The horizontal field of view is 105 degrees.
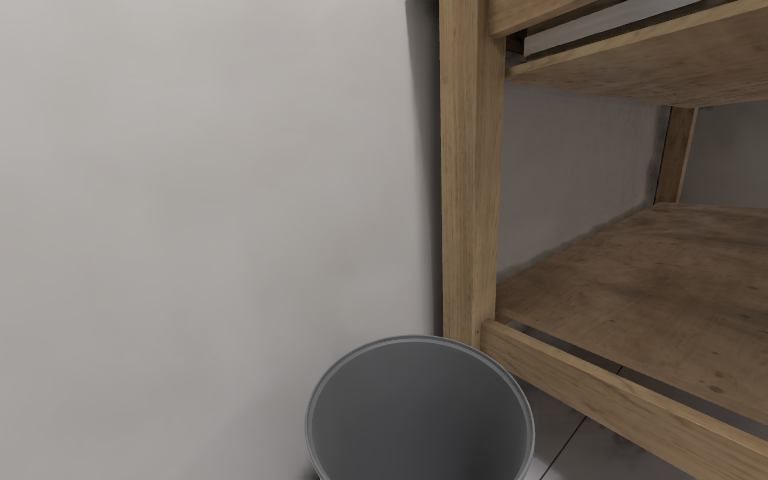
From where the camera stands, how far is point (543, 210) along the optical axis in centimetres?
82.5

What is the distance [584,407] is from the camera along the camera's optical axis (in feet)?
1.37

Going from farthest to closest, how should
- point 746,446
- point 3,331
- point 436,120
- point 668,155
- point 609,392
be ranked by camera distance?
1. point 668,155
2. point 436,120
3. point 609,392
4. point 746,446
5. point 3,331

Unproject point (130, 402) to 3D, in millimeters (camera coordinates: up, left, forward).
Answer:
(-182, 285, 334)

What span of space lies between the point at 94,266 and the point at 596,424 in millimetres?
827

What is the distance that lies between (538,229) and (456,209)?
0.45 meters

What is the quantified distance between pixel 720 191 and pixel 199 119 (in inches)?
76.48

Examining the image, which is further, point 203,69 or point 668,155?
point 668,155

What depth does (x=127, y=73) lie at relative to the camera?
284 mm

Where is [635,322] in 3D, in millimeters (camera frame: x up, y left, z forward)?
(-133, -405, 478)

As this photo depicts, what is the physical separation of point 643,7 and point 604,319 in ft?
1.41

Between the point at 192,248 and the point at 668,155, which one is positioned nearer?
the point at 192,248

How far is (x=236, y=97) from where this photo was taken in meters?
0.34

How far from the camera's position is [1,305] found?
0.26 meters

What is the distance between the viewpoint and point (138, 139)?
298 mm

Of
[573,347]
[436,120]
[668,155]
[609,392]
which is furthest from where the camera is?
[668,155]

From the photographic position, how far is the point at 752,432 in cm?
54.3

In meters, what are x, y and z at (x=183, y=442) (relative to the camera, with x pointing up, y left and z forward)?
(-0.255, 0.253, 0.375)

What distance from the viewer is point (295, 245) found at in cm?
41.5

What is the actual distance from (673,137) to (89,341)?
1896mm

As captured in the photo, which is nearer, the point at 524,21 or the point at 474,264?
the point at 524,21

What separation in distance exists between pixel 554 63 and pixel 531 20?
6.4 centimetres

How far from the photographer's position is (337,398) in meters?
0.39
